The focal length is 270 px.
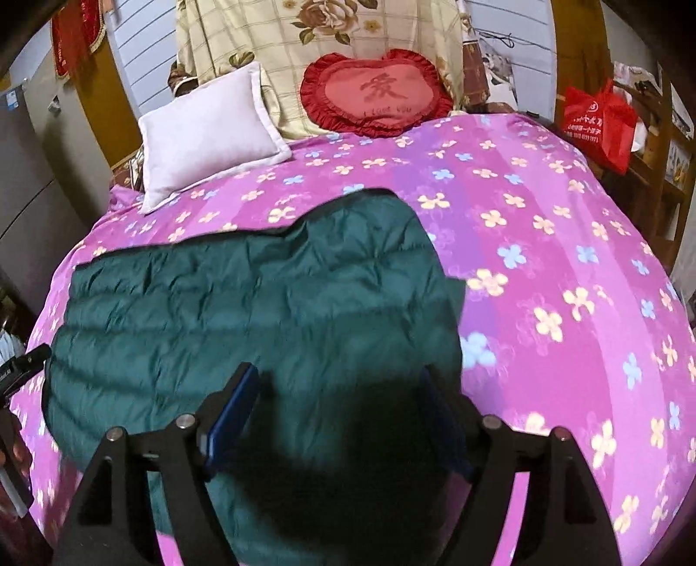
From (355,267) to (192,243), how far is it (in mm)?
145

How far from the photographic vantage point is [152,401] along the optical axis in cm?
12.4

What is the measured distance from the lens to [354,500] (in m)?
0.088

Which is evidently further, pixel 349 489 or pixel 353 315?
pixel 353 315

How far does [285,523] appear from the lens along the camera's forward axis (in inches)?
3.21

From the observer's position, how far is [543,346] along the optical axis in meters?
0.183

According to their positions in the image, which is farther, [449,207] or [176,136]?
[176,136]

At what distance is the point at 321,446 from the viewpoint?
0.106 m

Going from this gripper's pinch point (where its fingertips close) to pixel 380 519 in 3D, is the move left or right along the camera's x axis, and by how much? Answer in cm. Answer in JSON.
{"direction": "right", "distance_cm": 1.7}

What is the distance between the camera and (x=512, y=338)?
7.75 inches

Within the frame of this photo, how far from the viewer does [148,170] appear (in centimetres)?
55.6

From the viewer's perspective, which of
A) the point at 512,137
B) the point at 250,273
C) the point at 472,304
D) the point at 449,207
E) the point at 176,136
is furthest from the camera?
the point at 176,136

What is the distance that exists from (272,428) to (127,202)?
2.984 feet

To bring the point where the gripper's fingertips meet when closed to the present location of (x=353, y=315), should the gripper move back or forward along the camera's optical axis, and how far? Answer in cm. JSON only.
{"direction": "forward", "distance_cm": 2.1}

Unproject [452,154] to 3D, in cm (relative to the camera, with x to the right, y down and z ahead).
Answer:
(23.2, -28.6, 44.0)

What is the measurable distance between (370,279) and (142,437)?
0.473 feet

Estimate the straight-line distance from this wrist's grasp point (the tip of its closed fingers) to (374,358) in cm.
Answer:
1.9

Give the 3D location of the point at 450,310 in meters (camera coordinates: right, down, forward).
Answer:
(0.067, 0.007, 0.145)

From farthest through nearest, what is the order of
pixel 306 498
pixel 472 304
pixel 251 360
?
1. pixel 472 304
2. pixel 251 360
3. pixel 306 498

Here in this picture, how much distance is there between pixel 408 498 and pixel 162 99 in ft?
4.444

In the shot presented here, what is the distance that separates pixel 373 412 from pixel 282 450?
0.150 feet

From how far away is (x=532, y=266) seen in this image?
0.788 feet

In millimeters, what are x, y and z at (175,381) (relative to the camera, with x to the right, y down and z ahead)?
(-95, 50, 131)

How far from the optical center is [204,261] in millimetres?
193

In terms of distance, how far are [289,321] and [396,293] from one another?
0.214 feet

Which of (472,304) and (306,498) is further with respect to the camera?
(472,304)

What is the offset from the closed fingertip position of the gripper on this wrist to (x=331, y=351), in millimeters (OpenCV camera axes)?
(-4, -9, 7)
